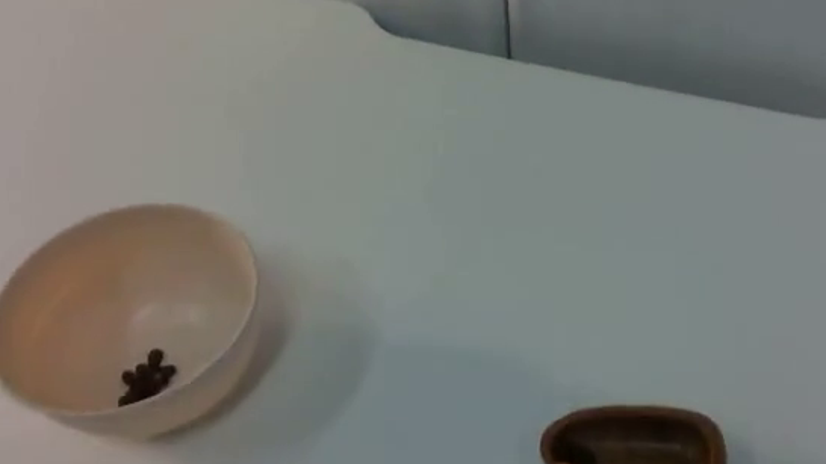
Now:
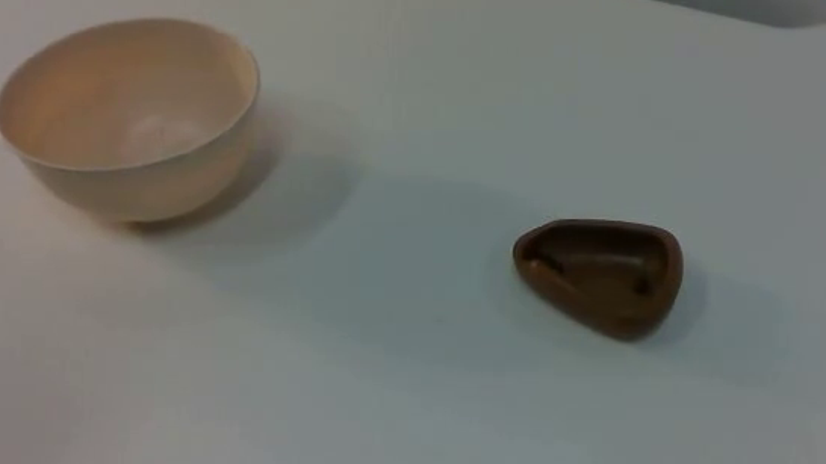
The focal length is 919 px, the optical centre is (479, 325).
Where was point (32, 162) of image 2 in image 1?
[27, 411]
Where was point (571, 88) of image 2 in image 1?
[591, 211]
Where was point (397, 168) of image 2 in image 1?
[412, 333]
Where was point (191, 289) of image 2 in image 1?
out of view
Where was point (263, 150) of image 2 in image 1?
[272, 322]
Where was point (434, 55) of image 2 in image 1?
[444, 182]
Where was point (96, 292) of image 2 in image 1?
out of view
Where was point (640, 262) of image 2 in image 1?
[679, 450]
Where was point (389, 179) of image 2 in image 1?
[405, 347]
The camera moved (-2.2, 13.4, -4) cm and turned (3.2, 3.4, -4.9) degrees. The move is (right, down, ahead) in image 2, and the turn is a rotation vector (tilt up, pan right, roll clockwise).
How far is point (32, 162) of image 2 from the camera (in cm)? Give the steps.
Same point in image 1: (27, 411)
Lens distortion: small
Corrected for the turn = (27, 411) rotated by (-3.2, -3.4, 4.9) degrees = (-54, 424)
Parallax in y = 424 - 162 = 262 px
Pixels from centre = 424 - 325 = 99 px
Depth = (focal length × move down - pixels from centre × move ahead) / parallax = (919 × 13.4 - 99 × (-4)) / 262 = (12314.6 - (-396)) / 262 = 12710.6 / 262 = 48.5 cm
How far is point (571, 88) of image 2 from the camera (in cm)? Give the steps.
Same point in image 1: (591, 211)
Lens distortion: small
Corrected for the turn = (591, 211) rotated by (-3.2, -3.4, 4.9) degrees = (543, 271)
Parallax in y = 271 - 88 = 183 px
Pixels from centre = 271 - 325 = -54 px
Depth = (focal length × move down - pixels from centre × move ahead) / parallax = (919 × 13.4 - (-54) × (-4)) / 183 = (12314.6 - 216) / 183 = 12098.6 / 183 = 66.1 cm
